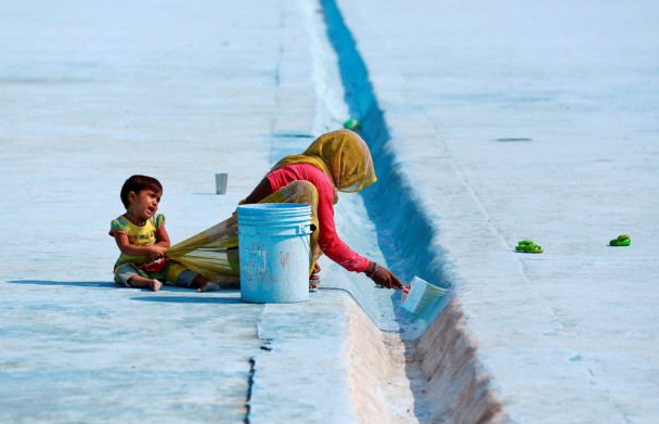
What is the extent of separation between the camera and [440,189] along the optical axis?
73.5 feet

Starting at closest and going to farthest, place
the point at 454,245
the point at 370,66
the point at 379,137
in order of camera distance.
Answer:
the point at 454,245 → the point at 379,137 → the point at 370,66

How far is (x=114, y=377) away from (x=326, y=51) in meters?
39.5

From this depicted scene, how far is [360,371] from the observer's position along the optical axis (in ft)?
40.9

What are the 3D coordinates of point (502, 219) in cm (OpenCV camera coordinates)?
(122, 5, 1989)

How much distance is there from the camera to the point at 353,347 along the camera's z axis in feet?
42.4

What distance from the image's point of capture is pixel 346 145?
15085 mm

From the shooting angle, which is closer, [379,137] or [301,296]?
[301,296]

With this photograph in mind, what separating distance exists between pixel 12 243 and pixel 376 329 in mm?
3088

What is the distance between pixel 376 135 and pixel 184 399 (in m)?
19.7

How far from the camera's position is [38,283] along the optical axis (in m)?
15.2

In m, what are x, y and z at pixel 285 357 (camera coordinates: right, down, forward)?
(-0.19, 0.63, 12.19)

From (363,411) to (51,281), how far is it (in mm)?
4358

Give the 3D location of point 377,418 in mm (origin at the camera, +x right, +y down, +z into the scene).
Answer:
(203, 866, 11837)

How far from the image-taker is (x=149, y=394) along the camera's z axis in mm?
11142

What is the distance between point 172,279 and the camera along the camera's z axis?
50.8 ft

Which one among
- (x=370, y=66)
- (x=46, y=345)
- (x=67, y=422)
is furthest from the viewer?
(x=370, y=66)

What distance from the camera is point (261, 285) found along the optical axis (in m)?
14.3

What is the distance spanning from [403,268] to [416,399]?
20.7 ft

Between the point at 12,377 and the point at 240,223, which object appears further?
the point at 240,223

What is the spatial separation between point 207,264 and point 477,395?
11.8 feet

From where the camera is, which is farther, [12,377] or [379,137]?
[379,137]

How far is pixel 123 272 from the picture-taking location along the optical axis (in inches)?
596
